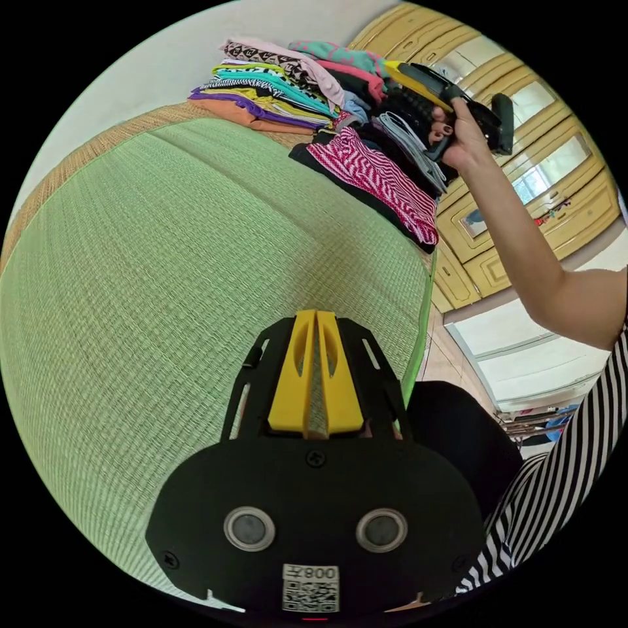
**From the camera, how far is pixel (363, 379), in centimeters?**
About 7.7 centimeters.

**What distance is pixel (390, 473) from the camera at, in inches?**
About 1.6 inches from the camera.

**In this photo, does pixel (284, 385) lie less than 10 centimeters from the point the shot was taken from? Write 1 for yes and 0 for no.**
1

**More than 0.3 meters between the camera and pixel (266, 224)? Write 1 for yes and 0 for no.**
0

